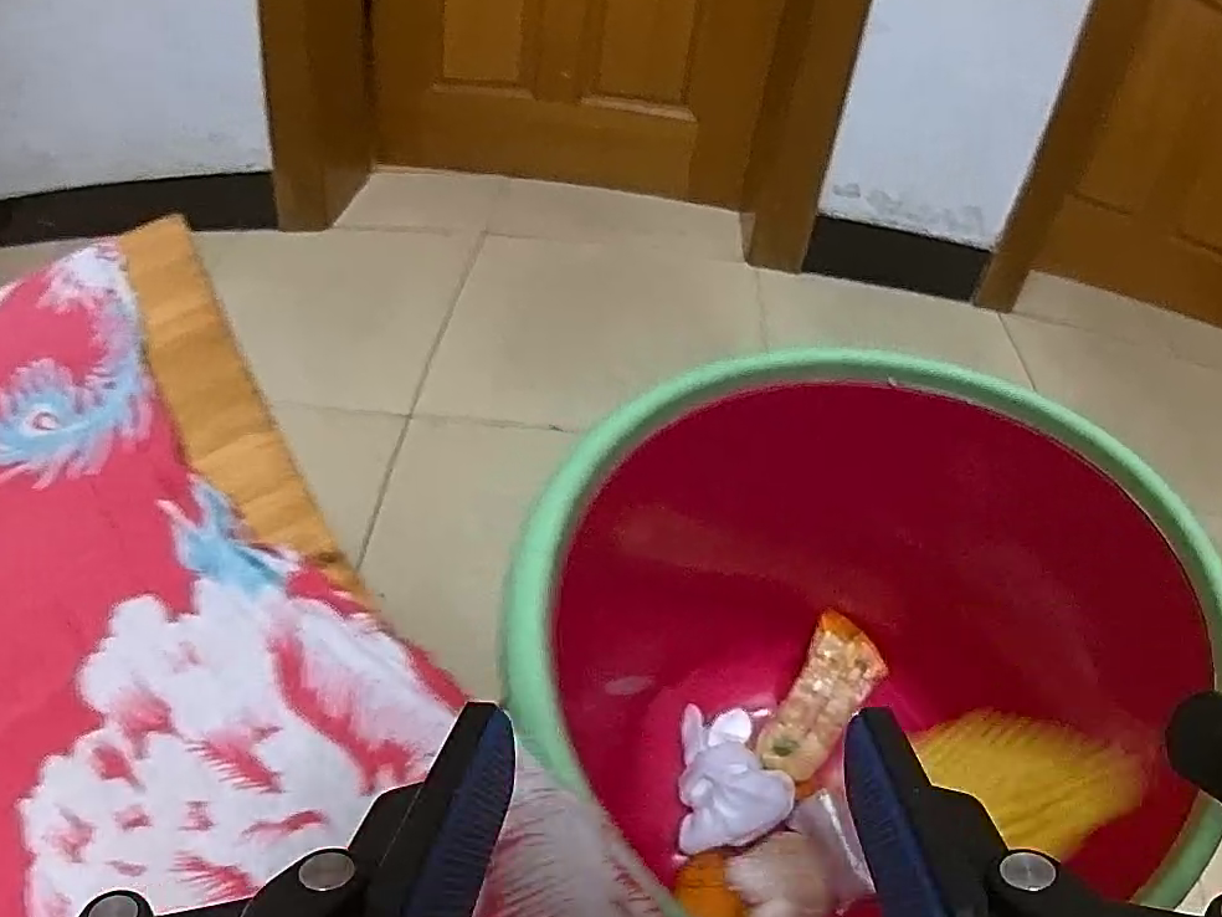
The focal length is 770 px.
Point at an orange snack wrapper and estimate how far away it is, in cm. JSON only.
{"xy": [828, 687], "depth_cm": 43.0}
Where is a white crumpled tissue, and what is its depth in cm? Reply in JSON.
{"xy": [729, 780], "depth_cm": 40.8}
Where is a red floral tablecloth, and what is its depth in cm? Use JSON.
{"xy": [83, 606], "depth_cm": 16.0}
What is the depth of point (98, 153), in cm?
104.7
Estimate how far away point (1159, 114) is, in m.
1.194
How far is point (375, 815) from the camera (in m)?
0.088
